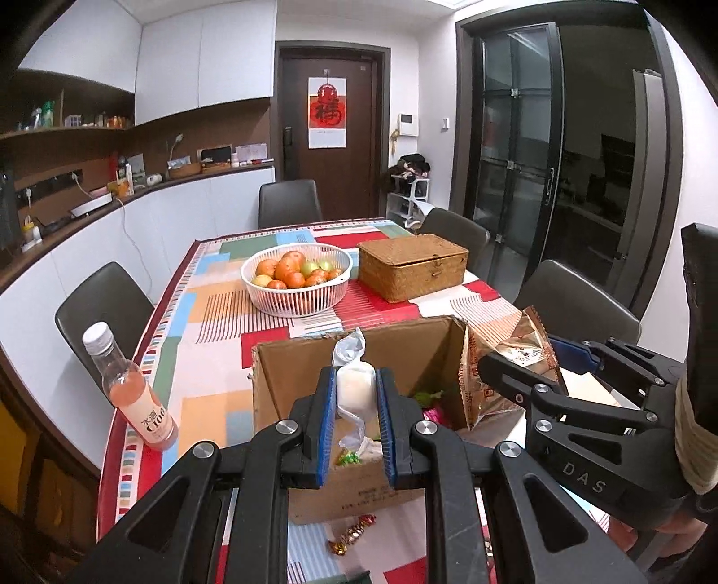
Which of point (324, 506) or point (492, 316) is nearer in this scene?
point (324, 506)

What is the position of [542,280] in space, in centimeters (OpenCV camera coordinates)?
(51.2, -6.8, 63.4)

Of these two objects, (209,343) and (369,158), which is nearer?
(209,343)

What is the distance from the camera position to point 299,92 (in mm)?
1773

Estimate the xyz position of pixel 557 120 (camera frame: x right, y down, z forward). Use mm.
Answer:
(1059, -975, 911)

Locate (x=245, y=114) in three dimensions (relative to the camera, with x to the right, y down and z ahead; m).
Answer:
(-0.840, -1.447, 1.597)

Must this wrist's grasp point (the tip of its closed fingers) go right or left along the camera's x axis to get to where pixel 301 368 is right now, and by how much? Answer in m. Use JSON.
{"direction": "left", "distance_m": 0.060}

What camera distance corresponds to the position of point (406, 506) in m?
0.25

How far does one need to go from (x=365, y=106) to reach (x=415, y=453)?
2.65 metres

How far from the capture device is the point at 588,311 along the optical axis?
509 millimetres

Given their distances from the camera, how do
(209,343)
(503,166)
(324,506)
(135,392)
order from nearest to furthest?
(324,506) → (135,392) → (209,343) → (503,166)

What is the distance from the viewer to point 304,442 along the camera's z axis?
0.240 feet

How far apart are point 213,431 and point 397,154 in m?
2.44

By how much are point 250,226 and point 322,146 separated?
0.98 metres

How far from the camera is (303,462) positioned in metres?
0.07

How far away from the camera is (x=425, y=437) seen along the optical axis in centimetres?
7.2

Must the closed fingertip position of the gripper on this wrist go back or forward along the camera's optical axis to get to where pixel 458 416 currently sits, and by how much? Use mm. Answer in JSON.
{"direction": "forward", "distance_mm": 187}

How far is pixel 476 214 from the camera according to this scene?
1.83 metres

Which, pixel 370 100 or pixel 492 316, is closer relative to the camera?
pixel 492 316

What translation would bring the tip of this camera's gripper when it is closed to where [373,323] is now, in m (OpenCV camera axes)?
(0.035, 0.001, 0.417)

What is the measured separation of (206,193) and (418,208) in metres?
1.62

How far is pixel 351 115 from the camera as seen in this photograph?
2.01 m

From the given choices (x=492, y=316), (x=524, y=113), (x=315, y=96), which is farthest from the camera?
(x=315, y=96)

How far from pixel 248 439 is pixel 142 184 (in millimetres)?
2074

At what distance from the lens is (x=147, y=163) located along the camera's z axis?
1482mm

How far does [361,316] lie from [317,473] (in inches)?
19.96

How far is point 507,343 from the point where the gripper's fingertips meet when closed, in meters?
0.09
